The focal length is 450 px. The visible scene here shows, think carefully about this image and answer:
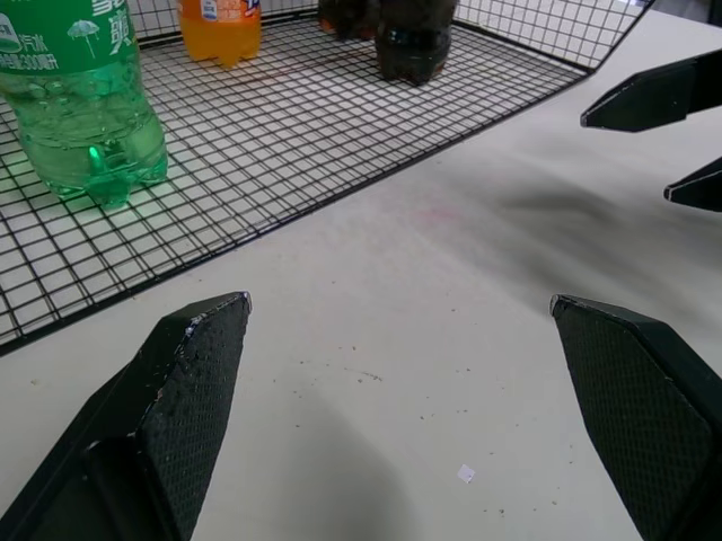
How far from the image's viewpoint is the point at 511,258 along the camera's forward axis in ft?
0.688

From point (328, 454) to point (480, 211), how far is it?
15.3cm

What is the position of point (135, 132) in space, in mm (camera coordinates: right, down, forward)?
(-106, -67, 209)

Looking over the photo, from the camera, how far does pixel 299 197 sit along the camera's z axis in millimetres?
236

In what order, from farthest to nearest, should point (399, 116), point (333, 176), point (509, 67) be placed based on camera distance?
1. point (509, 67)
2. point (399, 116)
3. point (333, 176)

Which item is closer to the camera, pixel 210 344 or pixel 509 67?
pixel 210 344

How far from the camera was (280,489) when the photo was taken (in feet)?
0.420

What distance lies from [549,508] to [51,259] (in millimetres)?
215

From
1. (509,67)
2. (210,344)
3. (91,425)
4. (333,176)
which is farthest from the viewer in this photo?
(509,67)

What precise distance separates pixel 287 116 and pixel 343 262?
0.480 feet

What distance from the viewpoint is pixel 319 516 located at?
0.405 ft

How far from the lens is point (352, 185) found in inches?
9.69

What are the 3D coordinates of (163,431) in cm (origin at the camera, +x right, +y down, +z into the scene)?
(-2.8, 2.2, 6.2)

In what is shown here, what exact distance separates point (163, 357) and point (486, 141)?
0.273 meters

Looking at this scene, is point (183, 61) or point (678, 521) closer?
point (678, 521)

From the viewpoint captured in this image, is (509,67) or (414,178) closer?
(414,178)

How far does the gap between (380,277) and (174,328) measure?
0.420ft

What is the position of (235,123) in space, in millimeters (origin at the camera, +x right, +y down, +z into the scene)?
(-81, -97, 288)

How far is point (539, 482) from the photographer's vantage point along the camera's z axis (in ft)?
0.440

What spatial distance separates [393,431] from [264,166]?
0.171m

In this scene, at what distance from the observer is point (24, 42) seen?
0.162 meters

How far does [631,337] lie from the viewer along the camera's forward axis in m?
0.072

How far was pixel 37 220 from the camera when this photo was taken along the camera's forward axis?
21.1 cm
